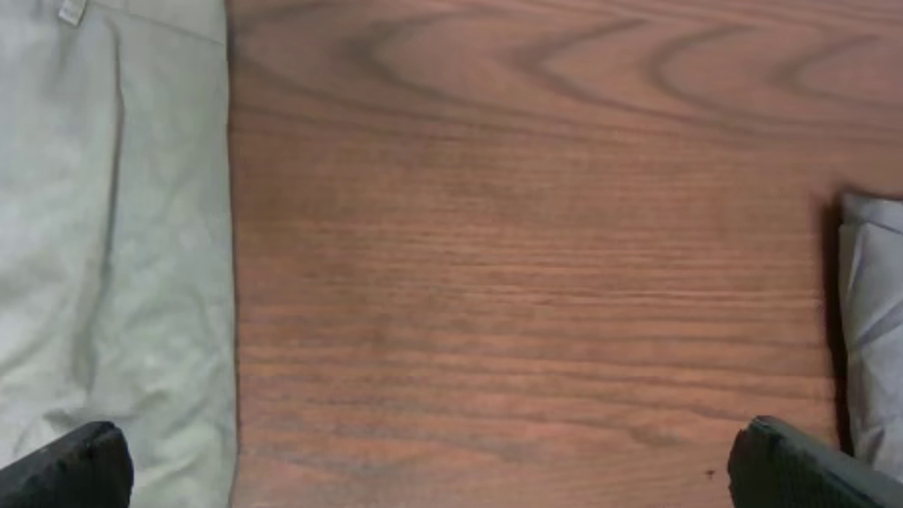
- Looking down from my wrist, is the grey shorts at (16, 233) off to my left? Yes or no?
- yes
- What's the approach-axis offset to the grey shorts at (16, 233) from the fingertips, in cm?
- ~19.4 centimeters
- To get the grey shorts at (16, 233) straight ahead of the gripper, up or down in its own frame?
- down
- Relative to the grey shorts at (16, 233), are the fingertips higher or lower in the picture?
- lower
